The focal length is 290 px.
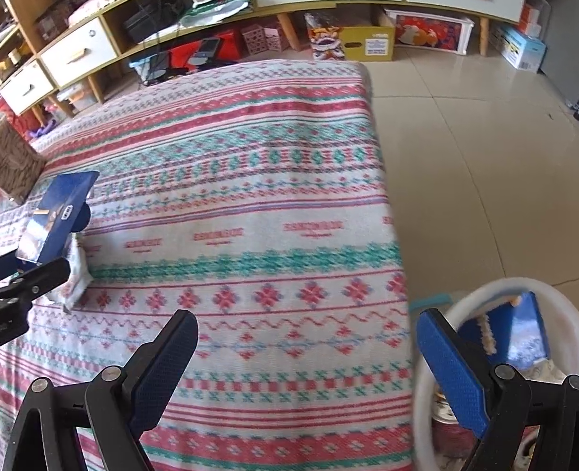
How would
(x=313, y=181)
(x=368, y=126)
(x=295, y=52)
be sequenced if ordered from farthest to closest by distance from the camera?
(x=295, y=52) → (x=368, y=126) → (x=313, y=181)

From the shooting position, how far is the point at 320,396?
15.1cm

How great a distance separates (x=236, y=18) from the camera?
73.4 centimetres

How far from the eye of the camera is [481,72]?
754 mm

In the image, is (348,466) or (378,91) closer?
(348,466)

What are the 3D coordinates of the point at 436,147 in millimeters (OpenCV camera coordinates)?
(352, -212, 616)

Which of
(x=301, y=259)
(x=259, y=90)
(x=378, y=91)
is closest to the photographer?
(x=301, y=259)

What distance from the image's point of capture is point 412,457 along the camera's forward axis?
125mm

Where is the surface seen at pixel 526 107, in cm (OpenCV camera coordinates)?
(77.9, -42.9, 65.4)

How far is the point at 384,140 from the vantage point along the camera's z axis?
2.117 ft

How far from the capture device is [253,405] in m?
0.151

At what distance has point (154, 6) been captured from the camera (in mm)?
698

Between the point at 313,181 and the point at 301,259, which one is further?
the point at 313,181

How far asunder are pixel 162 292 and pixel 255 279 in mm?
71

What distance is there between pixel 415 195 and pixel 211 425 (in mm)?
559

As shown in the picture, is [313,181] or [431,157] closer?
[313,181]

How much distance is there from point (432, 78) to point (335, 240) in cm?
85.8

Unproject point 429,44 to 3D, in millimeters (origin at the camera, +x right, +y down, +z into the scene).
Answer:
(508, -715, 819)

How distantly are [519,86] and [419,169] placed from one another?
0.678 meters

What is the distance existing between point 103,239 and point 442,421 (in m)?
0.301

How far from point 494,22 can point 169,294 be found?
1464mm

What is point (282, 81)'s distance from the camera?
0.941 ft

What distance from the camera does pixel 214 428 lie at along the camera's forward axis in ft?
0.477
